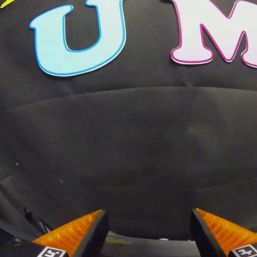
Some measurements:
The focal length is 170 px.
The camera's distance to pixel x=34, y=61 comes out to 441 mm.
Between pixel x=232, y=174 and pixel x=215, y=251, the object deeper in the scene is pixel x=232, y=174.
Pixel x=227, y=253 sits 57 mm from the camera.
Of pixel x=103, y=168 and pixel x=168, y=81, the lower depth value goes to pixel x=168, y=81.
Measured from the camera, pixel x=170, y=67 is 414 mm away.
